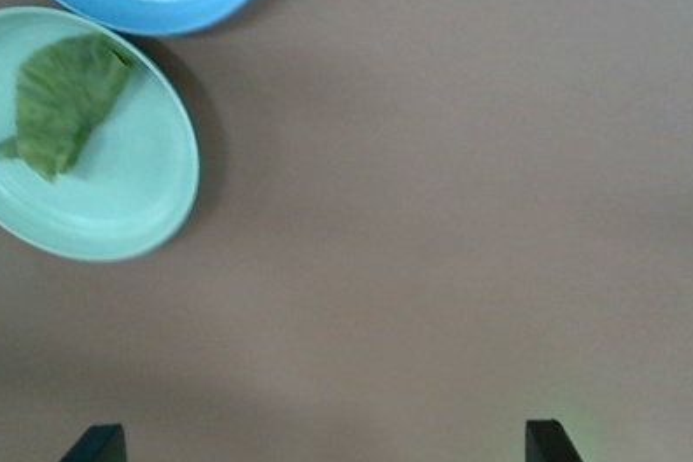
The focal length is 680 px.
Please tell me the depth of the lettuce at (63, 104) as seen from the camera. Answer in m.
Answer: 0.468 metres
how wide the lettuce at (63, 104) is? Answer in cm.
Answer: 6.4 centimetres
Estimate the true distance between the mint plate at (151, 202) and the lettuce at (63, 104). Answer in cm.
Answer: 9.4 centimetres
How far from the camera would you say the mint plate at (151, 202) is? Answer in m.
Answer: 0.510 metres
